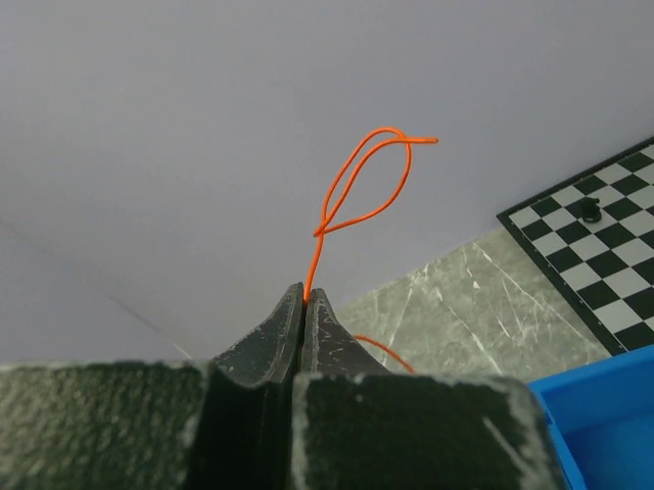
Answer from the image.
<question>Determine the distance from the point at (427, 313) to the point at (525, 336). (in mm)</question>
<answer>~148 mm</answer>
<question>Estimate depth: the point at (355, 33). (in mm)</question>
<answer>~471 mm</answer>
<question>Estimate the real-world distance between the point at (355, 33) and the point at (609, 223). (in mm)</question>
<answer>~434 mm</answer>
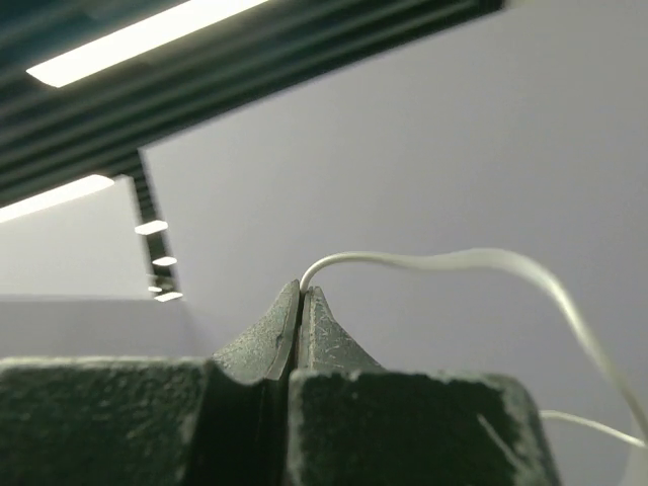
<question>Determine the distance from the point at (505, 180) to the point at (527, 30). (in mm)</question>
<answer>~237 mm</answer>
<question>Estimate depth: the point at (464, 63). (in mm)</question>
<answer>~640 mm</answer>
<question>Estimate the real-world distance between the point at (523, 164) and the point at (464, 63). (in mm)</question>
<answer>~191 mm</answer>
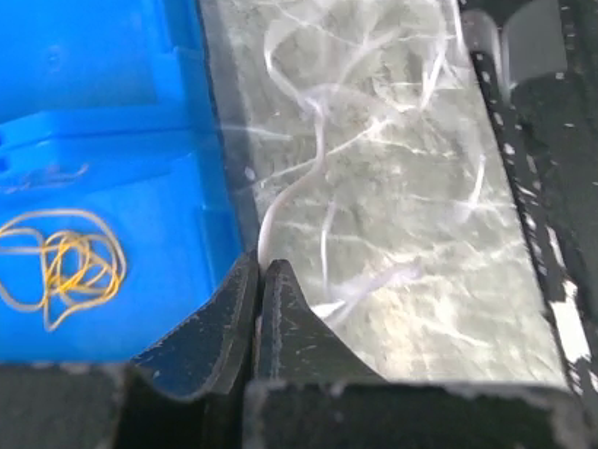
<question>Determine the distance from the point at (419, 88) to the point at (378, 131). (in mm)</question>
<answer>~31 mm</answer>
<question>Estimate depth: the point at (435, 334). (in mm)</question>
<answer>~307 mm</answer>
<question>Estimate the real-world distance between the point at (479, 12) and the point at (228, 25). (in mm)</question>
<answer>~139 mm</answer>
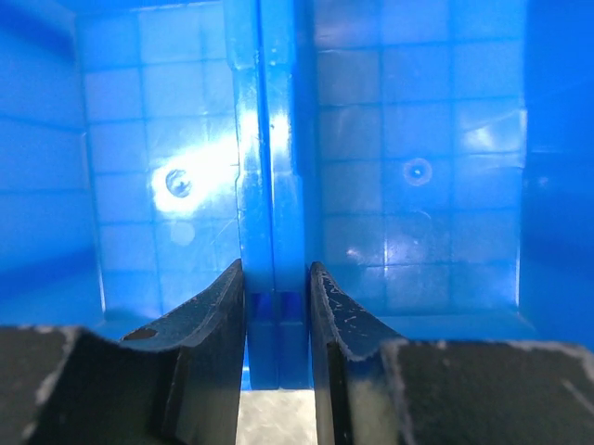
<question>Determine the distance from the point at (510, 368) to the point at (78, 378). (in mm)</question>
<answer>~41 mm</answer>
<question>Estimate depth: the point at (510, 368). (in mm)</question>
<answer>~32 mm</answer>
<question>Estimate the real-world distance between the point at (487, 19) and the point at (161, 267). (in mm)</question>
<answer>~234 mm</answer>
